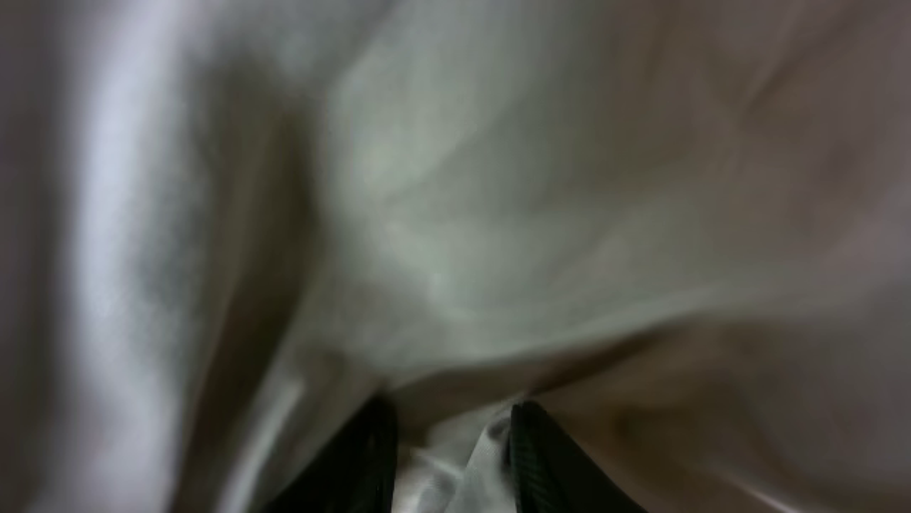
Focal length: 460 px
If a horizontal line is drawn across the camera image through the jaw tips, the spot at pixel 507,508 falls below it.
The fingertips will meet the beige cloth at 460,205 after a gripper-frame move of 0 cm right, 4 cm up and 2 cm forward.
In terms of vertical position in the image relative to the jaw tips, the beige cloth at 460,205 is further up.
